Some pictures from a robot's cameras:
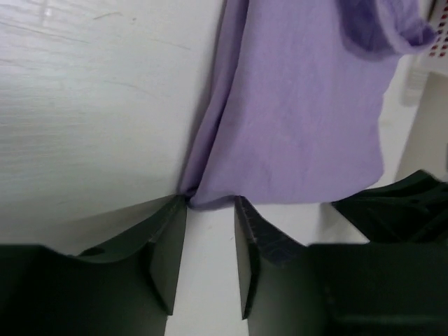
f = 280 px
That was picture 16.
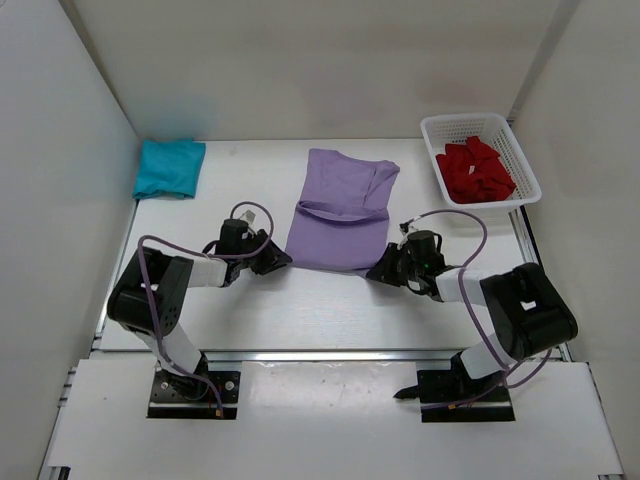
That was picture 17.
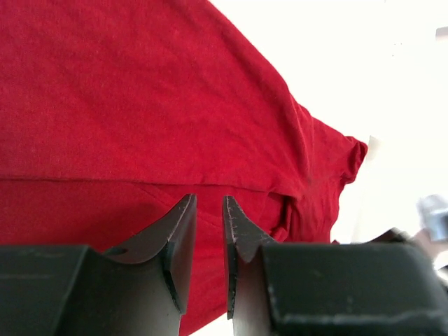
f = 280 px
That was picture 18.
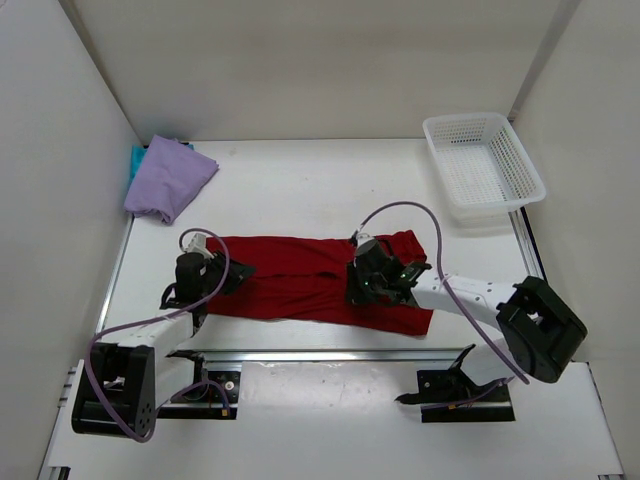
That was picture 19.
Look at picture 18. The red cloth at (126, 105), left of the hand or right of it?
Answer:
left
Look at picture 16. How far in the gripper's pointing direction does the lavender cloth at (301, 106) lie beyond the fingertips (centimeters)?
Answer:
7.3 centimetres
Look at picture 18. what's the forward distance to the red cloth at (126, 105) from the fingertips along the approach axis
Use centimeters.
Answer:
4.4 centimetres
